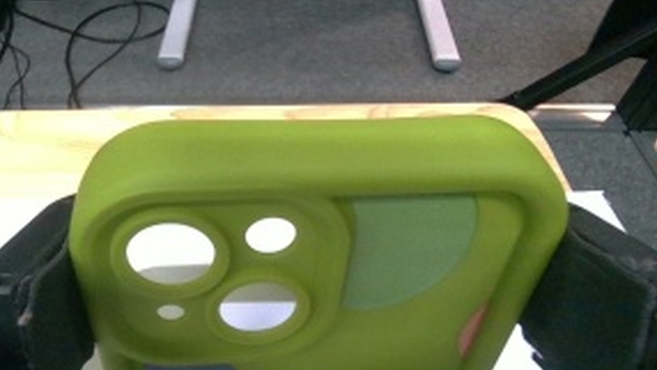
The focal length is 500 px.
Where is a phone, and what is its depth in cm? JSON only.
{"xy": [308, 256], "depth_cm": 7.5}
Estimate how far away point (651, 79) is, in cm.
112.4
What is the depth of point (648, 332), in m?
0.07
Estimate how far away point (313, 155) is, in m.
0.07
